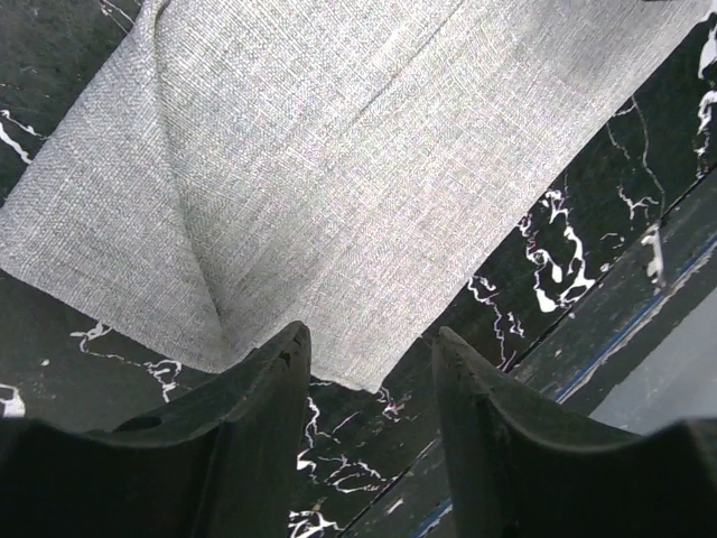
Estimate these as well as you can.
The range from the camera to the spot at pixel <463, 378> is 10 centimetres.
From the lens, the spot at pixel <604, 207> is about 27 centimetres away.
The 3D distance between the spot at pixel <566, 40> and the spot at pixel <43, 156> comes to 19 centimetres.
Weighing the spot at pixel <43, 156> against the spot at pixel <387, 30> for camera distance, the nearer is the spot at pixel <43, 156>.
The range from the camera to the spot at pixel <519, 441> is 6 centimetres.
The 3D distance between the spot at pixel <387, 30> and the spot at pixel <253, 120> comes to 5 centimetres.
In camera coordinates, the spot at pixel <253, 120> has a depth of 15 centimetres.
